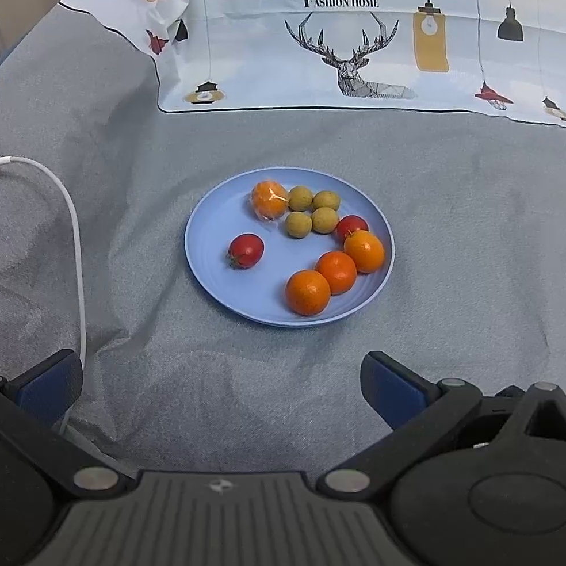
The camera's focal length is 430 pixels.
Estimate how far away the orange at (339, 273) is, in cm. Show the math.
Physical size ~ 3.7 cm
Edge pixels: (326, 253), (350, 288)
Apparent size = sqrt((350 - 326)**2 + (288 - 253)**2) = 42 px
Distance from the camera = focal length * physical size / apparent size = 430 * 3.7 / 42 = 37.9 cm
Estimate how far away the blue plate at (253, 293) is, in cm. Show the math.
Physical size ~ 19.5 cm
Edge pixels: (184, 247), (394, 247)
Apparent size = 394 - 184 = 210 px
Distance from the camera = focal length * physical size / apparent size = 430 * 19.5 / 210 = 39.9 cm
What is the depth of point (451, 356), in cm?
31.7
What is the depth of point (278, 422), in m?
0.294
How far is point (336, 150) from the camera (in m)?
0.505
